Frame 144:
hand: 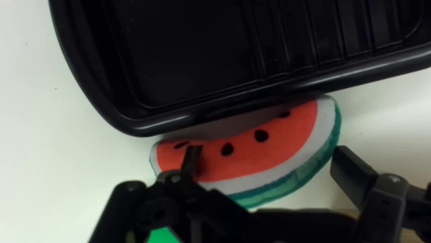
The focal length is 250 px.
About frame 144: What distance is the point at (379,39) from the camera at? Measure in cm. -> around 15.7 cm
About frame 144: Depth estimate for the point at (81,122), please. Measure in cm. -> around 21.5 cm
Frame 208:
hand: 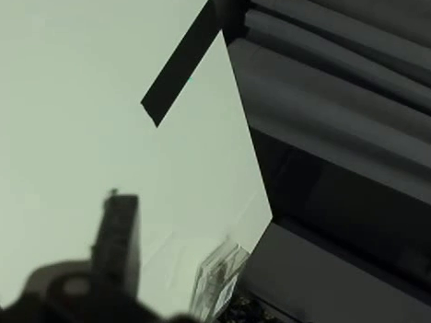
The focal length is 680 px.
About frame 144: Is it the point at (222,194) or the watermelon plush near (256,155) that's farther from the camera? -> the watermelon plush near (256,155)
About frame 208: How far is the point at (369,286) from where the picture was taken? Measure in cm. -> around 396.0 cm
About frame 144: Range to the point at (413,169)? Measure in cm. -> around 17.6 cm
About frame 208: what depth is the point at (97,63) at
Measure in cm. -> around 47.8 cm
